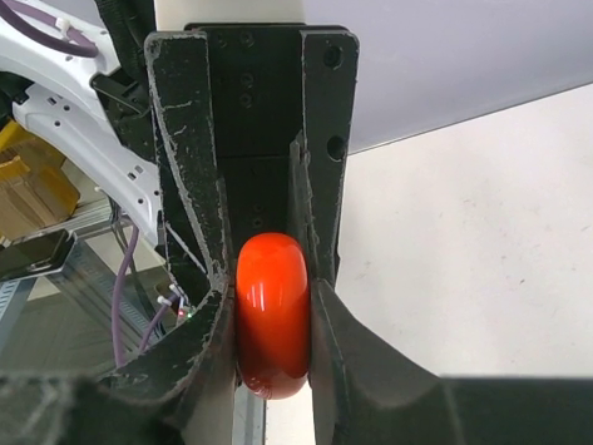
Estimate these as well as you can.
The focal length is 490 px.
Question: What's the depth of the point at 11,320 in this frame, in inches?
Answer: Estimated at 29.9 inches.

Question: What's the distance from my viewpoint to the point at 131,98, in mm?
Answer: 314 millimeters from the camera.

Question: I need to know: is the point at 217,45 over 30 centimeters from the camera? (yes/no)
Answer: no

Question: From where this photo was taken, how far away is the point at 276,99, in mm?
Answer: Maybe 190 millimeters.

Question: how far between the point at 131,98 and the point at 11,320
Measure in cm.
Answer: Just about 61.3 centimeters.

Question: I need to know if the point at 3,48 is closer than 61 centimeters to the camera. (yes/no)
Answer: yes

